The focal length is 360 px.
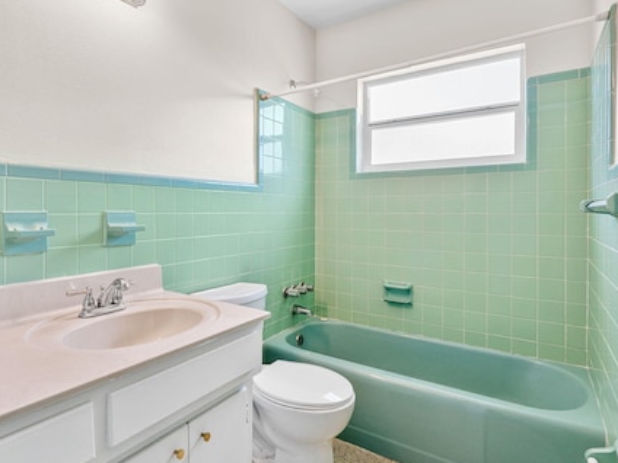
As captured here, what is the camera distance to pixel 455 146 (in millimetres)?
2493

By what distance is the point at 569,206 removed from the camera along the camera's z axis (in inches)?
86.7

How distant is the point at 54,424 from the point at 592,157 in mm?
2461

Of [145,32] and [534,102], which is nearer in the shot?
[145,32]

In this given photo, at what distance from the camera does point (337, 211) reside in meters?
2.74

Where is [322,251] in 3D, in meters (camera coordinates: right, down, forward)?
(0.07, 0.14, 2.81)

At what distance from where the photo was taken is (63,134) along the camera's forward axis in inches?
45.7

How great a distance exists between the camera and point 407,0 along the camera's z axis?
244cm

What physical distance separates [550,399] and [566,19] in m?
2.03

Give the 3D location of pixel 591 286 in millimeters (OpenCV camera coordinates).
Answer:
(1345, 256, 2059)

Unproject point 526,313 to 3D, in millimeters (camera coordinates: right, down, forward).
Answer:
(1185, 451, 2307)

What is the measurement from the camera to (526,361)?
228 centimetres

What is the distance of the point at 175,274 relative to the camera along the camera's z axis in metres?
1.65

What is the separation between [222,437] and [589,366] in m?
1.92

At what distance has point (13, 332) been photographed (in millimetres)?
954

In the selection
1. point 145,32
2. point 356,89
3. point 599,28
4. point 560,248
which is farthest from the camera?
point 356,89

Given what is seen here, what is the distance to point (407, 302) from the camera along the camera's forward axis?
2.55 m

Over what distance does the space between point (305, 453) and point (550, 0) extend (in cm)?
264

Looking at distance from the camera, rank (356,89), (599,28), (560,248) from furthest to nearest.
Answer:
(356,89), (560,248), (599,28)

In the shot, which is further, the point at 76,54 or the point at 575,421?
the point at 575,421

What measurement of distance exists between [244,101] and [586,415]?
2154mm

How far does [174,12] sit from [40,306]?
1.42 m

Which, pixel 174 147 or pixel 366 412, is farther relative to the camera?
pixel 366 412
